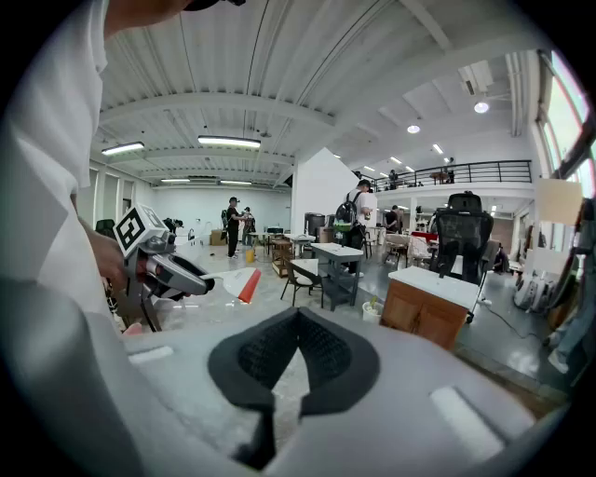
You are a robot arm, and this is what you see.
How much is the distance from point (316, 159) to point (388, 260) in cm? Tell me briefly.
The straight-line distance between point (316, 159) and point (388, 260) is 334 centimetres.

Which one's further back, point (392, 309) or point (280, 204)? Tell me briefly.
Given point (392, 309) and point (280, 204), the farther one from the lens is point (280, 204).

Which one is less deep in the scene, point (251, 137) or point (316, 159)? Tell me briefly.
Out of point (251, 137) and point (316, 159), closest to the camera is point (251, 137).

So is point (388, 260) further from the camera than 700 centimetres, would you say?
no

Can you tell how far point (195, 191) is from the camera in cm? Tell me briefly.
Relative to the camera, point (195, 191) sits at a depth of 468 centimetres.

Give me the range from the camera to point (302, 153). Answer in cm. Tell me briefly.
Point (302, 153) lies at roughly 311 centimetres from the camera.

